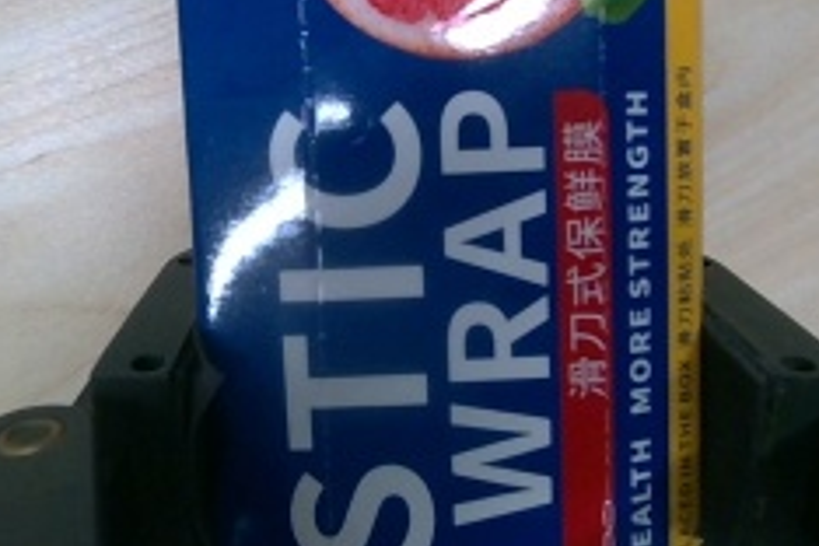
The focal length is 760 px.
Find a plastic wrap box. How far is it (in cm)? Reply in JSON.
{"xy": [442, 264], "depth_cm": 7.9}
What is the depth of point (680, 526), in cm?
8.2
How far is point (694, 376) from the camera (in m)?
0.081
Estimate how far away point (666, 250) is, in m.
0.080
